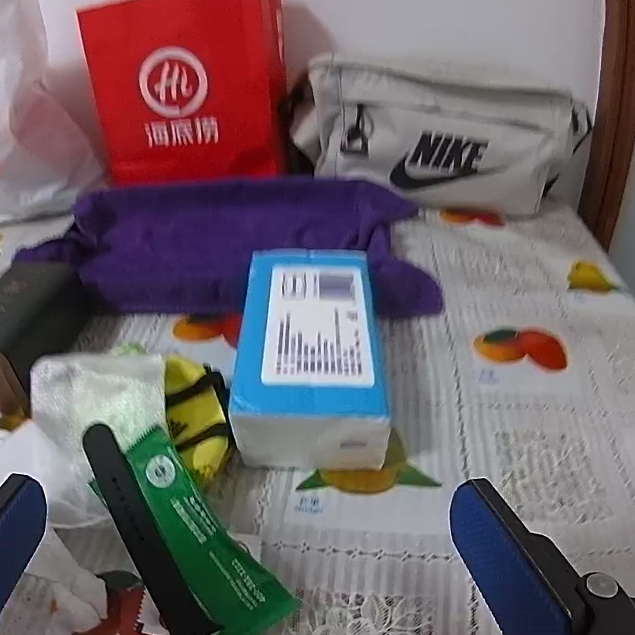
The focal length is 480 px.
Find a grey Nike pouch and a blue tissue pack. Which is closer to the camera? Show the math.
Grey Nike pouch: at (441, 142), depth ~ 47.2 cm
Blue tissue pack: at (313, 351), depth ~ 27.8 cm
Depths: 27.8 < 47.2
Closer: blue tissue pack
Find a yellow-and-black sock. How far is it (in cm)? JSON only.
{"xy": [197, 417], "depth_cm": 28.6}
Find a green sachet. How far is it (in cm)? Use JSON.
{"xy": [220, 552], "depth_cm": 22.6}
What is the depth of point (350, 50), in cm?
54.8
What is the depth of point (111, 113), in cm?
53.9
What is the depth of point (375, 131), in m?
0.49
